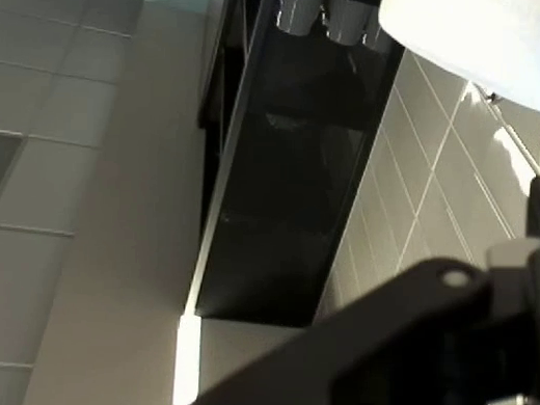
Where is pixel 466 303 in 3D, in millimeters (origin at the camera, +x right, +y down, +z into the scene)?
(29, 15, 111)

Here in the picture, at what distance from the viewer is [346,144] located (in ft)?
6.49

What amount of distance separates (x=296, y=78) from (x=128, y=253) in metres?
1.03

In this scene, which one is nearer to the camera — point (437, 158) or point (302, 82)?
point (437, 158)

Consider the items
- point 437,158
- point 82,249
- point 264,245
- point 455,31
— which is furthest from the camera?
point 82,249

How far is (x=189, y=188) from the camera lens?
297.2 centimetres

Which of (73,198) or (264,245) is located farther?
(73,198)

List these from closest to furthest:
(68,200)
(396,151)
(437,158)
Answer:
(437,158), (396,151), (68,200)

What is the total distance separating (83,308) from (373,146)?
0.99m

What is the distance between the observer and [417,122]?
1.73 m

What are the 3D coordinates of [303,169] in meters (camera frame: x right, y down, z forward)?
(0.091, -0.086, 2.022)

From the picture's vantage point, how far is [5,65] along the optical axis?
374.1 cm

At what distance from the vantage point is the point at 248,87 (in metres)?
1.87

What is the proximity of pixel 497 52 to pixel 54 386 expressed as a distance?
200.0cm

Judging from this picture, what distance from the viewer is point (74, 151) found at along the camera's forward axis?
3280 mm

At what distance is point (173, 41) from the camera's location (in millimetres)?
3935

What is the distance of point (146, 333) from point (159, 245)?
15.80 inches

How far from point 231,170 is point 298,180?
175 millimetres

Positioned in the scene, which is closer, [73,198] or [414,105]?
[414,105]

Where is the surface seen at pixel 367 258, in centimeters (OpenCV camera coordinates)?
(25.8, 14.8, 202.7)

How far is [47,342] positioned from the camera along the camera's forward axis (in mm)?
2286

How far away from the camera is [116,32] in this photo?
4.26 meters

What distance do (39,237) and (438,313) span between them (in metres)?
2.82
